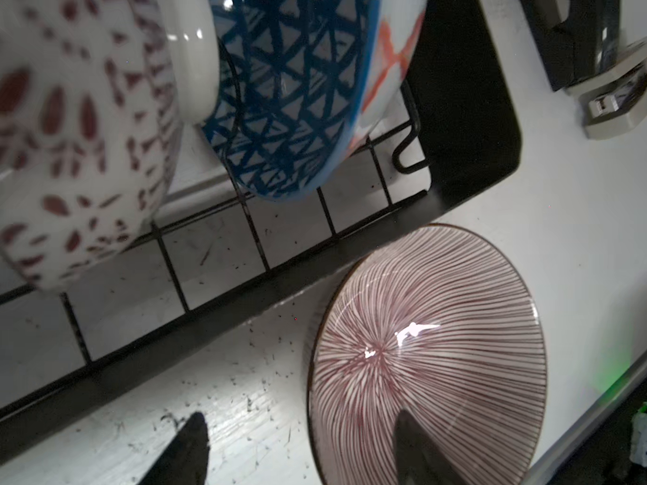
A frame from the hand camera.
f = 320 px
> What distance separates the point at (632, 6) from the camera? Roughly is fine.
About 0.32 meters
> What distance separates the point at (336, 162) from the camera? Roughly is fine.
About 0.08 meters
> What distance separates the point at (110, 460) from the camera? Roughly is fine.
About 0.13 meters
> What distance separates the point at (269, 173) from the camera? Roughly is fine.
About 0.13 meters
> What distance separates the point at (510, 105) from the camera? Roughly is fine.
About 0.13 meters
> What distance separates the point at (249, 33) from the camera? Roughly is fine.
About 0.14 meters
